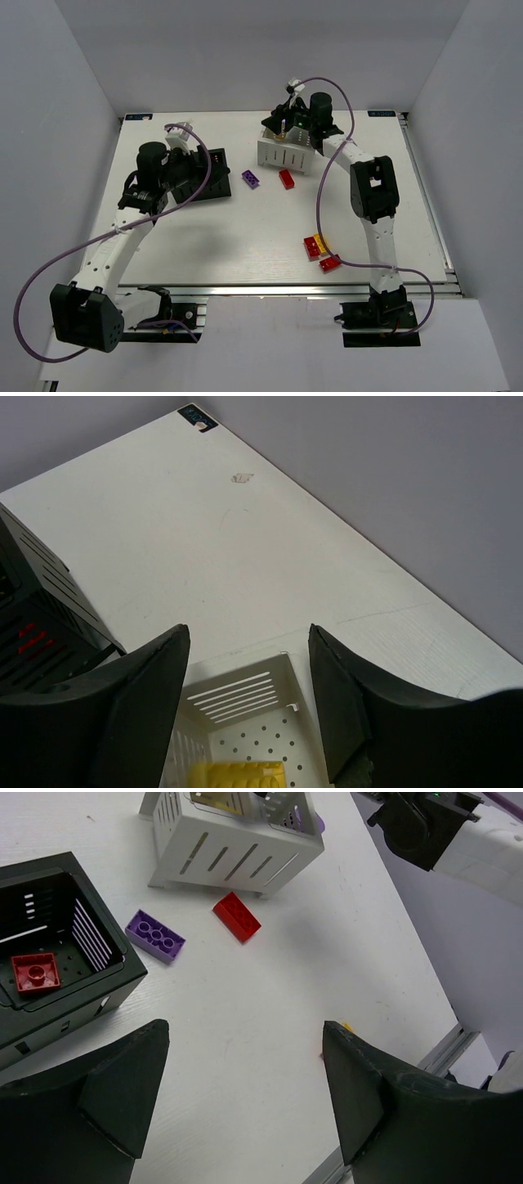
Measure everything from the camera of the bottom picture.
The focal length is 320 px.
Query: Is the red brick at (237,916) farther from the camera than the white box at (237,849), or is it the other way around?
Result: red brick
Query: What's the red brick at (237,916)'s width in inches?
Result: 1.5
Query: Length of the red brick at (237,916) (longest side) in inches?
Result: 2.5
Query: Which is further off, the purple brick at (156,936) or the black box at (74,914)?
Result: purple brick
